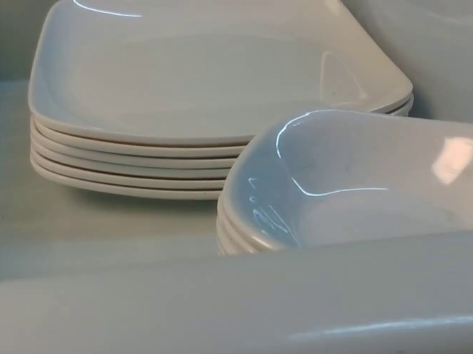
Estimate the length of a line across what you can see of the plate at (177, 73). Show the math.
Physical span ≈ 24.4 cm
Edge pixels: (32, 73), (403, 73)
Span in the image = 403 - 32 = 371 px
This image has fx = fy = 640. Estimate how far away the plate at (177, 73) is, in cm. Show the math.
Depth = focal length · physical span / span in the image = 640 · 24.4 / 371 = 42.1 cm
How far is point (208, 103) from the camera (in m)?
0.43
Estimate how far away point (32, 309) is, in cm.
11.8
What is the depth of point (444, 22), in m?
0.38
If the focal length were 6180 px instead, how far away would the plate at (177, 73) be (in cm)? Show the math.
Depth = focal length · physical span / span in the image = 6180 · 24.4 / 371 = 406.4 cm
